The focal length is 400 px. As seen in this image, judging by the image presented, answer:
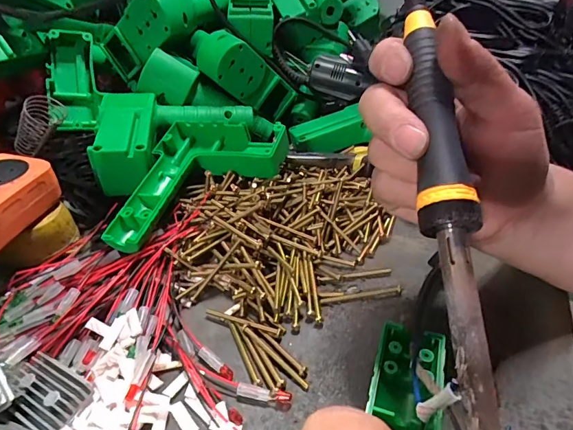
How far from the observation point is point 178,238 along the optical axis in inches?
11.92

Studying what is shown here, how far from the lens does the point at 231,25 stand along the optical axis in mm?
437

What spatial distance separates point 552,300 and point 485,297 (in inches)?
1.81

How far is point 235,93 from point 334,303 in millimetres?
260

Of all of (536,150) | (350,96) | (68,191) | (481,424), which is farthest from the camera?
(350,96)

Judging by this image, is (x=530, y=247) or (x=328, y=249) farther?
(x=328, y=249)

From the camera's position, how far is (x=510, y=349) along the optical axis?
256 mm

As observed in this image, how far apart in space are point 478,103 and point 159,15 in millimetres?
342

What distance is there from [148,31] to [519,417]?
45.9 cm

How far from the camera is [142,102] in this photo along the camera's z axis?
39.1 centimetres

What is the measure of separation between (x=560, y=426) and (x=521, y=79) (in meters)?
0.409

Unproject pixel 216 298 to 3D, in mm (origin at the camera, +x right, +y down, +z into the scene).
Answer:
(-51, 61, 291)

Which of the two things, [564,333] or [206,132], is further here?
[206,132]

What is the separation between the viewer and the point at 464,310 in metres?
0.152

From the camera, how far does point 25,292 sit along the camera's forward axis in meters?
0.271

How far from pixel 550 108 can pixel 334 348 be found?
15.90 inches

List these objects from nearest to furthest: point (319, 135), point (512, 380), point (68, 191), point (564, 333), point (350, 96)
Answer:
point (512, 380)
point (564, 333)
point (68, 191)
point (319, 135)
point (350, 96)

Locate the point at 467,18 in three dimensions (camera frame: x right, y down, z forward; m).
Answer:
(0.251, -0.272, 0.551)

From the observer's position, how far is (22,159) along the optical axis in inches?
12.07

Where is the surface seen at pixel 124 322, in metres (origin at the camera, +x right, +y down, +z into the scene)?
(-0.105, 0.070, 0.257)

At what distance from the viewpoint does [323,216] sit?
0.331 m

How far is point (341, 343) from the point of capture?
254 millimetres

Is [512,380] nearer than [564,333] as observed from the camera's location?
Yes
